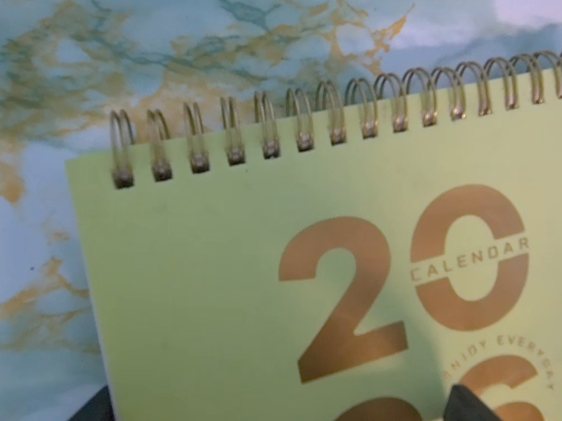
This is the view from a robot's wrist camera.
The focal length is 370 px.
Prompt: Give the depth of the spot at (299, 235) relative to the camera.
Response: It's about 9.6 centimetres away.

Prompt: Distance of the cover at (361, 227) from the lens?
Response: The camera is 9.9 centimetres from the cover at (361, 227).

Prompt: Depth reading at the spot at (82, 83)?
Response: I'd say 9.0 centimetres.

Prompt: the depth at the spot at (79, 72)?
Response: That's 9.0 centimetres.

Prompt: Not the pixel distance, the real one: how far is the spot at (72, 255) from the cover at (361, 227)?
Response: Roughly 7.3 centimetres.

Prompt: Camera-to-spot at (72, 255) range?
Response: Its depth is about 9.2 centimetres.

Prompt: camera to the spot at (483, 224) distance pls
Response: Around 10.6 centimetres.

